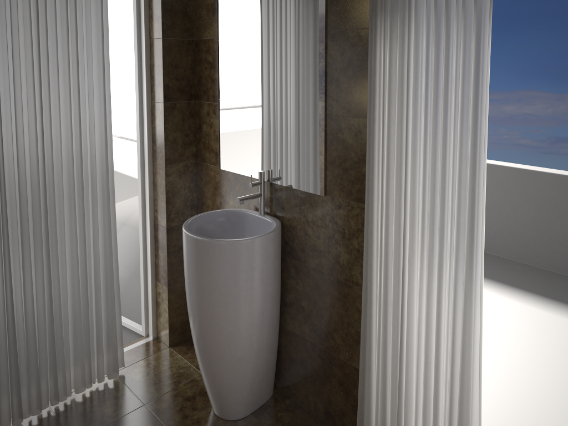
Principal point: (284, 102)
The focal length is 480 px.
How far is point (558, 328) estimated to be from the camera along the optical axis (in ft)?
9.95

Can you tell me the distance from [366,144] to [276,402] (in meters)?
1.40

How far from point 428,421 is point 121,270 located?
2006mm

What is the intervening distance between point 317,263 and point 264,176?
0.48 meters

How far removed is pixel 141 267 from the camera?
287 centimetres

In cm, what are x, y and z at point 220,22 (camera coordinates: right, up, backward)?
(-34, 43, -257)

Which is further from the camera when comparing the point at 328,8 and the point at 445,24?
the point at 328,8

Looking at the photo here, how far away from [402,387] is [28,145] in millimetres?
1874

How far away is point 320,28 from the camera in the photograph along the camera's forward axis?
6.76ft

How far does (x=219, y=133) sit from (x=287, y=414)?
1.40 m

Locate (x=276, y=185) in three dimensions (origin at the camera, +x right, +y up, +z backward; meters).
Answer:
(-0.04, -0.40, -2.34)

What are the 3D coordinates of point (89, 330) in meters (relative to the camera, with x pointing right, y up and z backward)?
(-0.97, -1.14, -2.39)

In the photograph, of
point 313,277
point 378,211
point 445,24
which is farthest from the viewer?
point 313,277

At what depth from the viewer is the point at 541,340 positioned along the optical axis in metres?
2.90

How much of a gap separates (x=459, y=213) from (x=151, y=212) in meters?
1.83

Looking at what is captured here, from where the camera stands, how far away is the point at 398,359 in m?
1.84

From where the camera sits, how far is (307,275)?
2218mm

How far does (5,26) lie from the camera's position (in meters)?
2.07

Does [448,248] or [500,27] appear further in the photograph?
[500,27]

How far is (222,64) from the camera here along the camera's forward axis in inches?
101

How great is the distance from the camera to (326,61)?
6.75ft

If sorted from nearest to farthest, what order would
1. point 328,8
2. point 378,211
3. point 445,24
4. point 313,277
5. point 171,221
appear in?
point 445,24
point 378,211
point 328,8
point 313,277
point 171,221

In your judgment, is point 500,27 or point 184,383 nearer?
point 184,383
